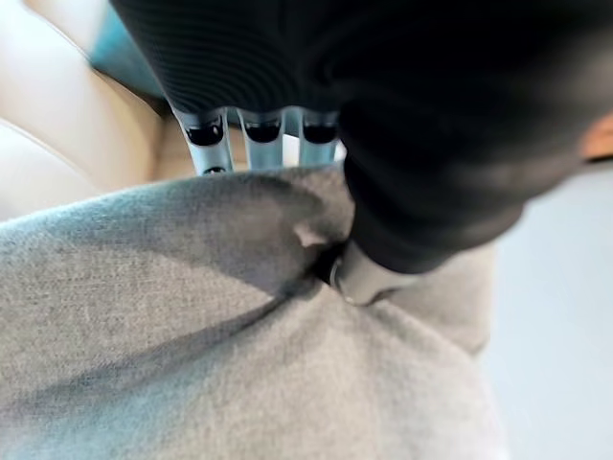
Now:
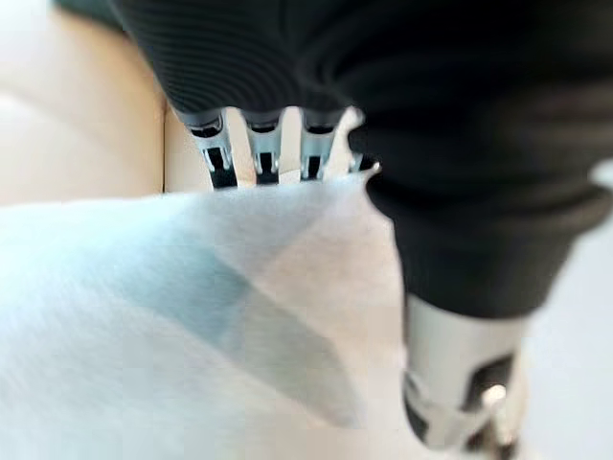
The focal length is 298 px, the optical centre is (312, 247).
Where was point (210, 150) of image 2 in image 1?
on the gripper
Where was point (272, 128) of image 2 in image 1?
on the gripper
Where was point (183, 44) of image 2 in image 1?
on the gripper
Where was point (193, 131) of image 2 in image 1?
on the gripper
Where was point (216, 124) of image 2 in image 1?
on the gripper
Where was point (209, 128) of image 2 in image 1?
on the gripper
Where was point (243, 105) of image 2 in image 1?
on the gripper
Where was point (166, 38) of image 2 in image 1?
on the gripper
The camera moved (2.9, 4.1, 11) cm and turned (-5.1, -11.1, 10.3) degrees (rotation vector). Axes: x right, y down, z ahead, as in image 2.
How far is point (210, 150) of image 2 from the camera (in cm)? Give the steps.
In image 1: it moves with the camera, so can't triangulate
Depth ≈ 12.8 cm
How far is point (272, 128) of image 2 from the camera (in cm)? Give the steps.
In image 1: it moves with the camera, so can't triangulate
Depth ≈ 13.4 cm
